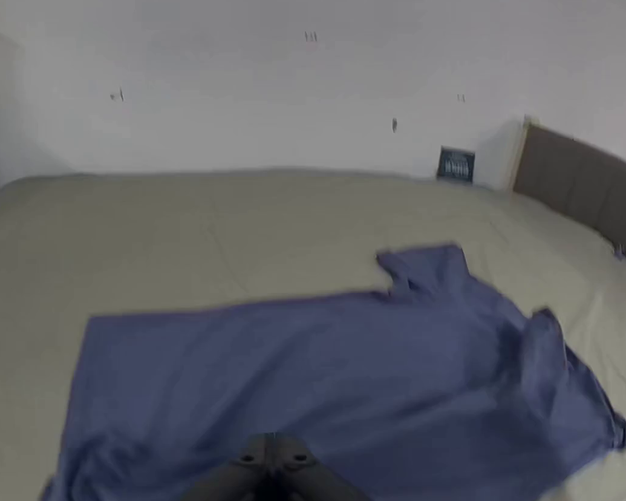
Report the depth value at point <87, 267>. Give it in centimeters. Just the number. 50.0
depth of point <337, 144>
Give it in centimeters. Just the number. 122.5
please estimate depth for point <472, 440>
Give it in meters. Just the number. 0.289
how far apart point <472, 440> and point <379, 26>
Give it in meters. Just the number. 1.242
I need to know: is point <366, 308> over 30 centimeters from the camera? Yep
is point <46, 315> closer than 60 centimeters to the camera Yep
